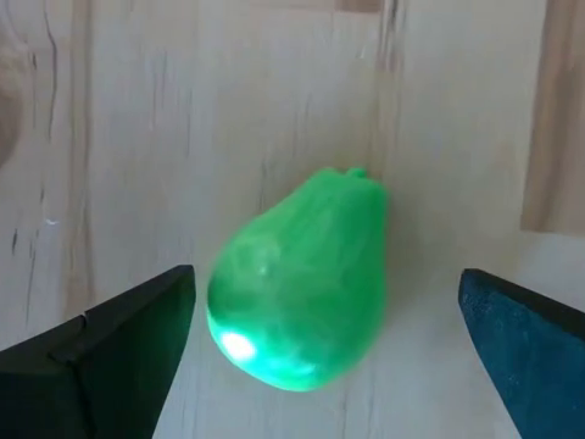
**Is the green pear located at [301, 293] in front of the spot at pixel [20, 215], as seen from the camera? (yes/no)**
Yes

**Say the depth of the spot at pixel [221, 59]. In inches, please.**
4.3 in

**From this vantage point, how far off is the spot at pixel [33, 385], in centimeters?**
5.0 cm

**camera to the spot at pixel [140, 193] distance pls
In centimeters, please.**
11.3 cm

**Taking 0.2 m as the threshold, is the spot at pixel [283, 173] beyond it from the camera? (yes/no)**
No

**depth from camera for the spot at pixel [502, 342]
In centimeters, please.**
8.8 cm

